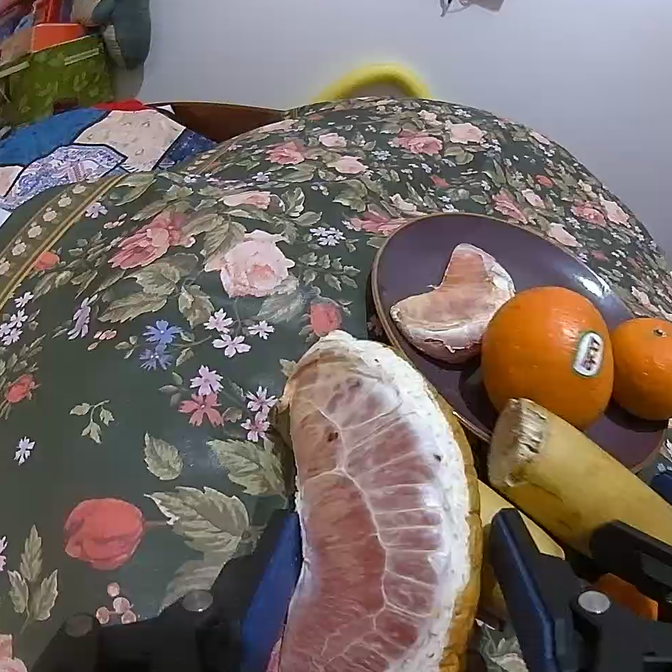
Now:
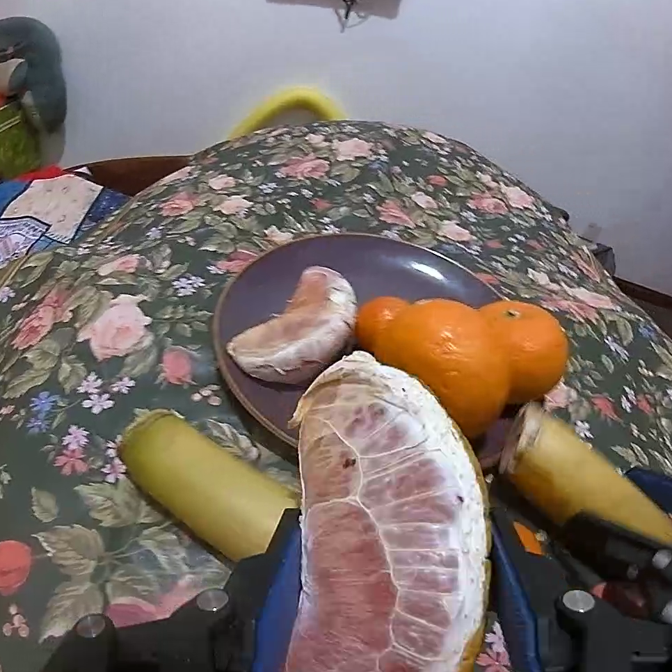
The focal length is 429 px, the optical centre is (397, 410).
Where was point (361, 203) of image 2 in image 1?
[479, 189]
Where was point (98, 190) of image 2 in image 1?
[180, 130]
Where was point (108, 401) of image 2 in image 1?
[244, 344]
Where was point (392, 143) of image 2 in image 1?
[503, 135]
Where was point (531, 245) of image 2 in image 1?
[630, 262]
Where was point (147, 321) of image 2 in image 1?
[289, 263]
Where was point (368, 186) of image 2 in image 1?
[484, 174]
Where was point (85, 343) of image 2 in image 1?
[214, 274]
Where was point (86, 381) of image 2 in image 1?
[214, 318]
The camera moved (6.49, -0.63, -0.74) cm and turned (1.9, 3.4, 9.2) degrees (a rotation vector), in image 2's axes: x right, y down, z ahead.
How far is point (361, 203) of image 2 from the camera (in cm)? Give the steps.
Same point in image 1: (479, 189)
Lens distortion: too large to triangulate
Depth by eye ≈ 43.8 cm
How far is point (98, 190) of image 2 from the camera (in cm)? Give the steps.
Same point in image 1: (180, 130)
Lens distortion: too large to triangulate
Depth by eye ≈ 64.1 cm
